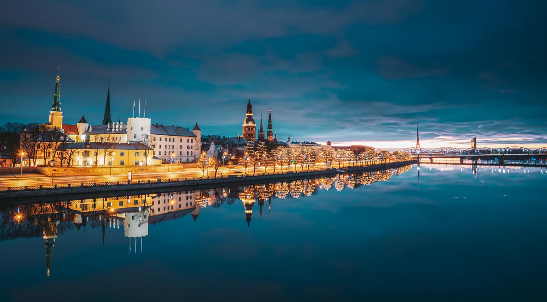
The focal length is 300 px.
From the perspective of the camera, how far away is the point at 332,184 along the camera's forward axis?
55.7 meters

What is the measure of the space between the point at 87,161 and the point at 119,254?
42.8 metres

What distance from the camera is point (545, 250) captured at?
1870cm

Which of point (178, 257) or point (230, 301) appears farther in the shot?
point (178, 257)

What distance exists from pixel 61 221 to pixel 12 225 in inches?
117

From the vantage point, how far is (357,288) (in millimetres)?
13766

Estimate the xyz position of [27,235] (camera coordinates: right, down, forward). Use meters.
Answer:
(-16.63, 5.75, 20.47)

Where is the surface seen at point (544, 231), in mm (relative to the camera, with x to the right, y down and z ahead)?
(20947, 6217, 23359)

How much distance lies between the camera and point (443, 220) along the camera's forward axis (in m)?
27.4

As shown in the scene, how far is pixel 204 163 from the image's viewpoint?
2613 inches

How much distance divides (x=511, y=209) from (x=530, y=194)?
1711 cm

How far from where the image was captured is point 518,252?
60.4ft

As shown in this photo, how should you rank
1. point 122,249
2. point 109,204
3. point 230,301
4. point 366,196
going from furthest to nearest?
point 366,196
point 109,204
point 122,249
point 230,301

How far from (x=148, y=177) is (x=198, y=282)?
3751 cm

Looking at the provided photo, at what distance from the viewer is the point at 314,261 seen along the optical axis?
16953mm

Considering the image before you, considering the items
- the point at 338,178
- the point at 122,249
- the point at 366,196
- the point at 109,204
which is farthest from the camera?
the point at 338,178

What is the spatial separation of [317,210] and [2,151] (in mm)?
59711

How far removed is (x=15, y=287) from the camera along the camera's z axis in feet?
43.4

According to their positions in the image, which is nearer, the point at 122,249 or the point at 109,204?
the point at 122,249

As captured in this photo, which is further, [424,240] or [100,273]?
[424,240]

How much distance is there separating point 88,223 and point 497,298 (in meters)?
26.6

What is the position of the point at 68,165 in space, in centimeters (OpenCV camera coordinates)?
(-3387, 236, 4997)

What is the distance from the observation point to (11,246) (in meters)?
18.4
